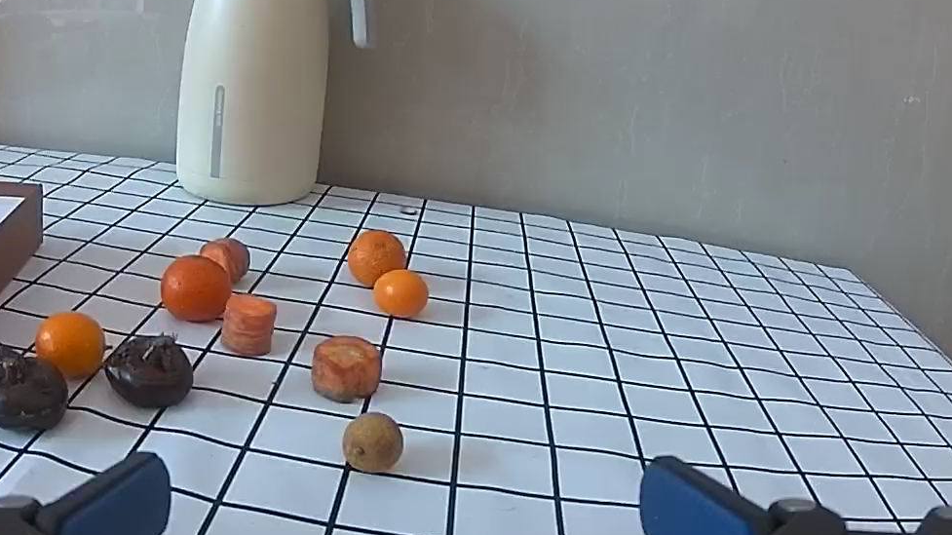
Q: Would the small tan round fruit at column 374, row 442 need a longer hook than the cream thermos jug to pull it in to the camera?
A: No
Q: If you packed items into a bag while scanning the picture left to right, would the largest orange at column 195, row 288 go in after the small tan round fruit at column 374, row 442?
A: No
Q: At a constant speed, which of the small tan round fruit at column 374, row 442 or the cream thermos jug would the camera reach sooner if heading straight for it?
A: The small tan round fruit
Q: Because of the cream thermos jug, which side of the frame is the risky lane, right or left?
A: Left
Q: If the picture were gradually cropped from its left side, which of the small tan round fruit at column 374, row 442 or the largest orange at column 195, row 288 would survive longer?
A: The small tan round fruit
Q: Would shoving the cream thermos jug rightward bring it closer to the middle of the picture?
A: Yes
